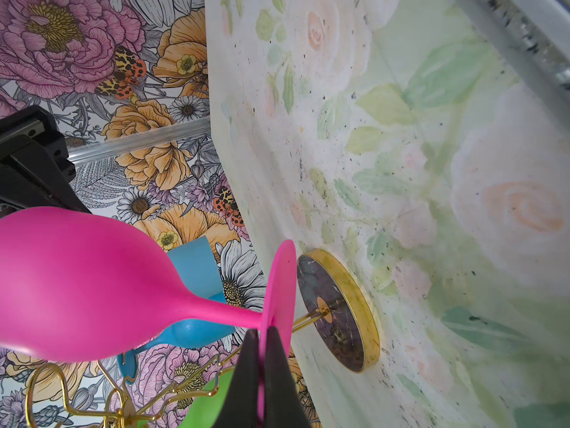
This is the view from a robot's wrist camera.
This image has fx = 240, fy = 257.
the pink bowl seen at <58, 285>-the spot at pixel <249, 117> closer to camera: the pink bowl seen at <58, 285>
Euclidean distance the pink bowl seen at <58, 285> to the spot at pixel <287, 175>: 11.8 inches
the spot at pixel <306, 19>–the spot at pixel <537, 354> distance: 11.1 inches
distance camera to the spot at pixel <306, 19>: 8.8 inches
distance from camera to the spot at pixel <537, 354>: 6.0 inches
